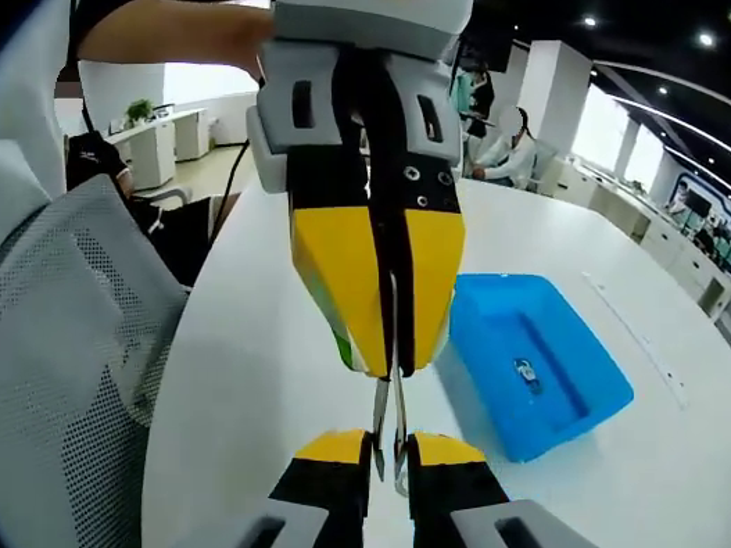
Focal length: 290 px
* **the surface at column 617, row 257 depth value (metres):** 0.53
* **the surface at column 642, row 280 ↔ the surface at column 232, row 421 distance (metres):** 0.80
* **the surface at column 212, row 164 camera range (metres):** 3.17
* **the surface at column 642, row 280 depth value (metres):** 0.46
